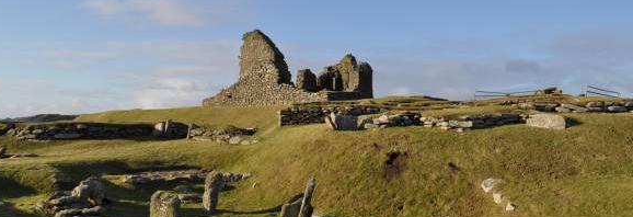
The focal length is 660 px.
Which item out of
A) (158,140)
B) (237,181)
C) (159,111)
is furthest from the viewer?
(159,111)

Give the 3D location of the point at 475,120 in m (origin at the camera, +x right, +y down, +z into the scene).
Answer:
(8.56, 0.62, 35.32)

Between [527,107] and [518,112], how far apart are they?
2416 millimetres

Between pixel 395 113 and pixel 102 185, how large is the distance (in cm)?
1733

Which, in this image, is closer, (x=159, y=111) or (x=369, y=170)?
(x=369, y=170)

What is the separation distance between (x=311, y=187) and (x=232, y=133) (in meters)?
19.7

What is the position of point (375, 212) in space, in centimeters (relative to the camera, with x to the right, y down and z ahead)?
(259, 458, 2906)

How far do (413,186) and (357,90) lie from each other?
3132cm

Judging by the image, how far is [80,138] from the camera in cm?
5030

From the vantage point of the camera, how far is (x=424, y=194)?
2955cm

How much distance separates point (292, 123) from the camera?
147 feet

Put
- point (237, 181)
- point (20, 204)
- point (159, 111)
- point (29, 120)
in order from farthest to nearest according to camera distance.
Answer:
point (29, 120) → point (159, 111) → point (237, 181) → point (20, 204)

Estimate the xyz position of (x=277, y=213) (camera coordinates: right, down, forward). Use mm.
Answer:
(-1781, 4789, 30088)

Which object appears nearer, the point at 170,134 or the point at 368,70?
the point at 170,134

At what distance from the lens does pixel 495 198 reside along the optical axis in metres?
28.3

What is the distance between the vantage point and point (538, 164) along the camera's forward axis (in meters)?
30.7

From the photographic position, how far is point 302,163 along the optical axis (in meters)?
34.3

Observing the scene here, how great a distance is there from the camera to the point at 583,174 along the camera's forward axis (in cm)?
2960

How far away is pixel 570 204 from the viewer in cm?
2666

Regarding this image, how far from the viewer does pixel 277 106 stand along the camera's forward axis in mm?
55154

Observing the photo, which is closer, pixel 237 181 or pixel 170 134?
pixel 237 181

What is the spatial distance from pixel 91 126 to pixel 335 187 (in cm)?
2750

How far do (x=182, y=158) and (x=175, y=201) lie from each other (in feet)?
57.8
